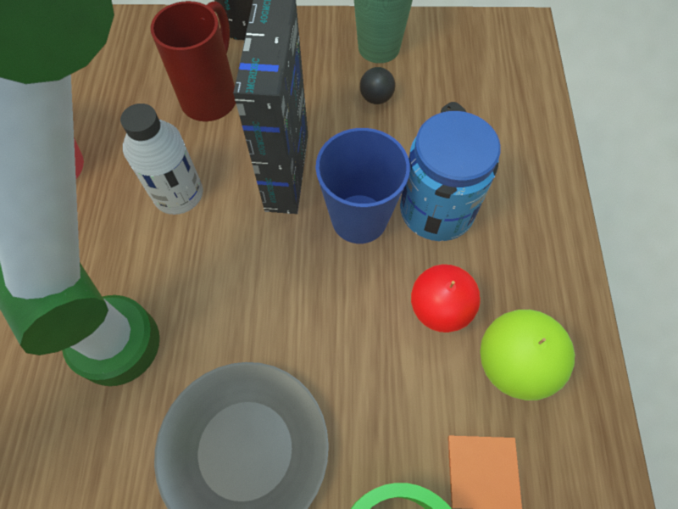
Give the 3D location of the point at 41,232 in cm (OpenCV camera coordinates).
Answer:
(-16.5, -1.2, 29.9)

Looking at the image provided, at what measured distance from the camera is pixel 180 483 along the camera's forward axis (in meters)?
0.437

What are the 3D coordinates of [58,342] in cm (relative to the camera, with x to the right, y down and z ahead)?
(-19.3, 6.0, 37.2)

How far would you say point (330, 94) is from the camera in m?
0.622

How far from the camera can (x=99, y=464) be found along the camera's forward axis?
1.494ft

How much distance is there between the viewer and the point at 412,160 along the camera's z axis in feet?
1.538

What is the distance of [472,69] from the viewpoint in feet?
2.089

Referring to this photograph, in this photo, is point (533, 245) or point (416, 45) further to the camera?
point (416, 45)

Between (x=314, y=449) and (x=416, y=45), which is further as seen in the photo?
(x=416, y=45)

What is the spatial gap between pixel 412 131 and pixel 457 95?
0.243 feet

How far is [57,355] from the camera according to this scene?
1.623 ft

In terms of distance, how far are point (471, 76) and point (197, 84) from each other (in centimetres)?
31.2

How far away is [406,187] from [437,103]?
6.47 inches

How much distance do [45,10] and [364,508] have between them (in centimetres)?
36.3

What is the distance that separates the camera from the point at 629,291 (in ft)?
4.131

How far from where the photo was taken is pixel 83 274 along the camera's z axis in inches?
14.69

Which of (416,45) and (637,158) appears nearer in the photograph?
(416,45)

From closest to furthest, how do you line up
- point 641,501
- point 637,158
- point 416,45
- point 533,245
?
1. point 641,501
2. point 533,245
3. point 416,45
4. point 637,158

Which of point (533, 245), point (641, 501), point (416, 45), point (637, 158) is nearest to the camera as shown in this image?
point (641, 501)

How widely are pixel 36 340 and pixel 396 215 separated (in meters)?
0.339

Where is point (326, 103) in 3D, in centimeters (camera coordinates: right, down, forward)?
(-1.4, -17.1, 61.6)

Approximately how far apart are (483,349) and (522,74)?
0.354 m

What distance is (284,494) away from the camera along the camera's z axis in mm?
437
